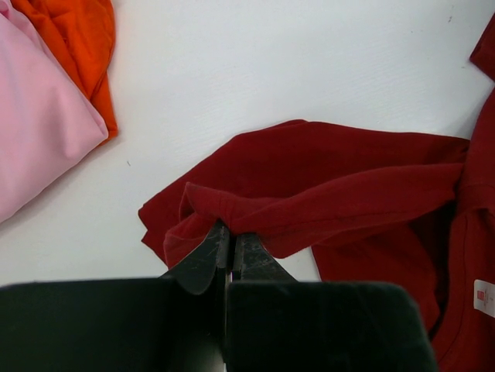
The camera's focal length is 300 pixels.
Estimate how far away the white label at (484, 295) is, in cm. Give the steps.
True size ~ 2.5 cm
Endpoints: (484, 281), (484, 313)
Size in pixels = 313 - 281 = 32 px
Depth = focal length * true size / size in pixels = 300 * 2.5 / 32 = 23.4 cm
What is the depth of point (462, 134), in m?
0.282
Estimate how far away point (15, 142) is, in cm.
30.2
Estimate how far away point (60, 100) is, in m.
0.298
